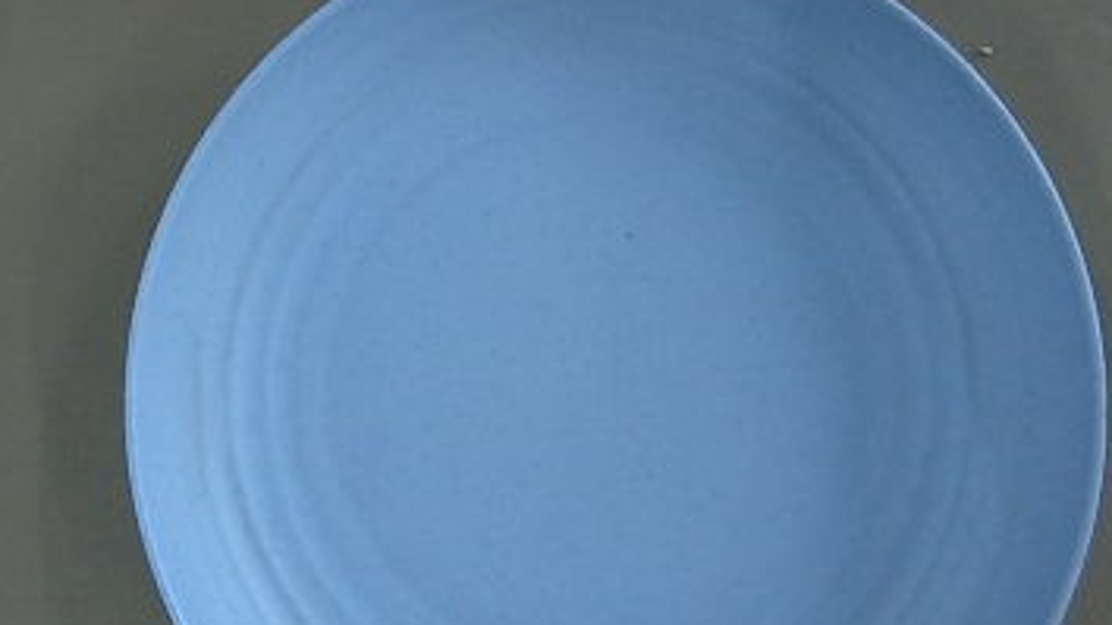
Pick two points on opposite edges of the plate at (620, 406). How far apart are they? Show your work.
Real size ≈ 22.9 cm
Edges: (127, 409), (1104, 409)
Size in the image = 1104 - 127 = 977 px
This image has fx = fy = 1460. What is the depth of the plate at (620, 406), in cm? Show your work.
Depth = focal length × real size / size in the image = 1460 × 22.9 / 977 = 34.2 cm
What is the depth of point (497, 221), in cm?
36.2
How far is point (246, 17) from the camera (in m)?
0.368
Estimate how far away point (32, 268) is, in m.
0.362
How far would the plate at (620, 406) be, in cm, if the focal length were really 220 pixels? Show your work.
Depth = focal length × real size / size in the image = 220 × 22.9 / 977 = 5.2 cm
